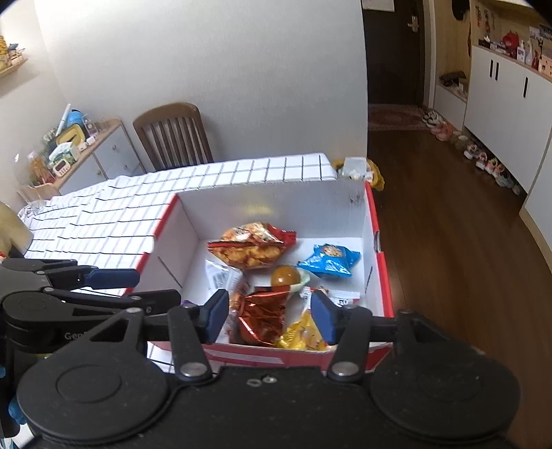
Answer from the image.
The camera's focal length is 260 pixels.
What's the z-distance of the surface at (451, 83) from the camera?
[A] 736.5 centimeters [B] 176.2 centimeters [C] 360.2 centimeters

B

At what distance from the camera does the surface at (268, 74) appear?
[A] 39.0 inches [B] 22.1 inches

A

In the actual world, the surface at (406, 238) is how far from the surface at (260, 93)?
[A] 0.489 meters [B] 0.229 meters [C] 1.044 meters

C

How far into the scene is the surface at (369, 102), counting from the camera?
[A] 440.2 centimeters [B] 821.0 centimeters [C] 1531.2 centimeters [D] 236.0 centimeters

D

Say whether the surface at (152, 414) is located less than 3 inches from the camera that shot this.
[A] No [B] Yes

B

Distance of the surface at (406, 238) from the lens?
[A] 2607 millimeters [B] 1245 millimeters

B

